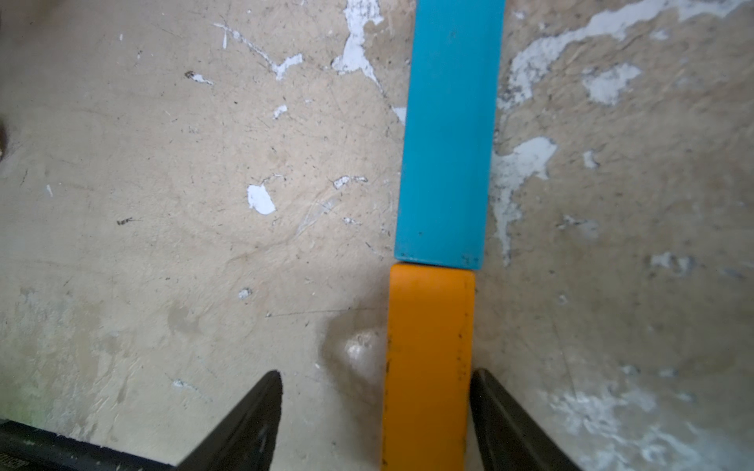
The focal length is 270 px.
- Figure out the three-component gripper-frame offset to the orange block located at (428, 370). Answer in millimeters. Just the number. Positive means right and down and forward.
= [17, -11, -2]
- Along the hand's own axes, what displacement gets it to the blue block located at (459, 28), in millimeters? Just the number. Positive means right and down and forward.
= [28, -106, 46]
